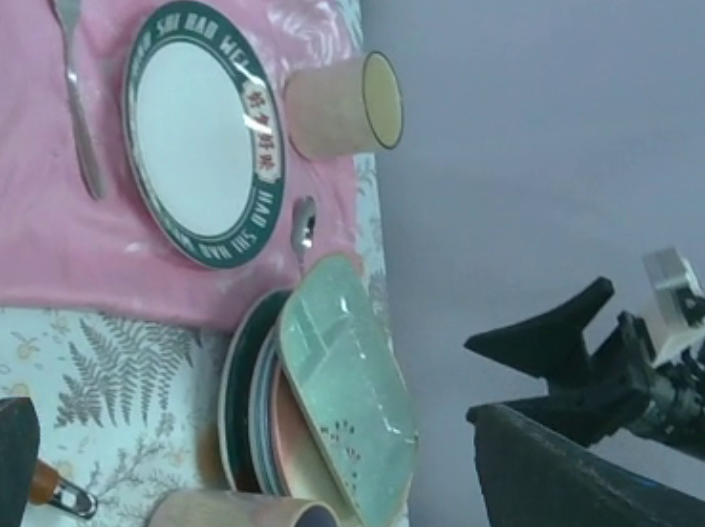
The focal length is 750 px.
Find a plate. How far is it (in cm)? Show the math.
Location: (201, 113)
Opposite edges: (174, 1), (233, 265)
Apparent span = sqrt((233 - 174)^2 + (265 - 1)^2) = 271 px
Real span: about 19.8 cm
Depth = focal length * real span / apparent span = 750 * 19.8 / 271 = 54.8 cm
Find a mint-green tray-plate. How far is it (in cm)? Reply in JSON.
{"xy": [337, 356], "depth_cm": 60.2}
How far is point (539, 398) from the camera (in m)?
0.542
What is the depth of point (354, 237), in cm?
78.3
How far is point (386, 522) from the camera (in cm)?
63.5
